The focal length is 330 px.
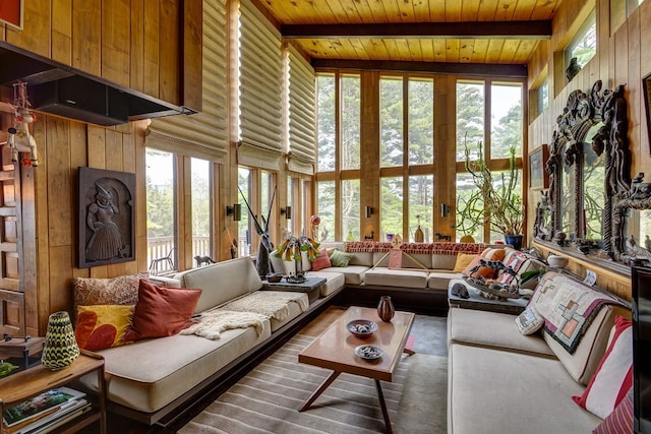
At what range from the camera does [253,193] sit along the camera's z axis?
465 centimetres

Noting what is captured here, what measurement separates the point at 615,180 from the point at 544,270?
125 centimetres

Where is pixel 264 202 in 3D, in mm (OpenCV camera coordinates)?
(-919, -216, 4996)

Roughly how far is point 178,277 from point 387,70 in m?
4.87

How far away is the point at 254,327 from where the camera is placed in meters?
2.65

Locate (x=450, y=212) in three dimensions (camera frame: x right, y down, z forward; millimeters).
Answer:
(2123, -69, 5605)

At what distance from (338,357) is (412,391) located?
30.1 inches

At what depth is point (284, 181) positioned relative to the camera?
5348mm

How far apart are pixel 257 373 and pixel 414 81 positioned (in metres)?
5.29

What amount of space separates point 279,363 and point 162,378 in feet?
4.20

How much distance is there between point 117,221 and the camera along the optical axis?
2719 millimetres

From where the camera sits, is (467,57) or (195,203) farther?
(467,57)

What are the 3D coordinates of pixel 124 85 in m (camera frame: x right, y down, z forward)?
(-1.24, -0.81, 2.02)

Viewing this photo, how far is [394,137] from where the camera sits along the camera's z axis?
5965mm

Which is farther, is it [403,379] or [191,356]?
[403,379]

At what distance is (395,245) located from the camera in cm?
549

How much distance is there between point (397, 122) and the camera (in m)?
5.93

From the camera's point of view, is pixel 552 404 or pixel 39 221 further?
pixel 39 221

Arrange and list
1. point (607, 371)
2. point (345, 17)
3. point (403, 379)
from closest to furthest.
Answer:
point (607, 371) → point (403, 379) → point (345, 17)

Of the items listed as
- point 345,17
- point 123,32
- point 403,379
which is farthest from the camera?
point 345,17

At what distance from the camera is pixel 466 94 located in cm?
558

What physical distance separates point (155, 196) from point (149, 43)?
1.50 m

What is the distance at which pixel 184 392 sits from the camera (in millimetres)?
1976
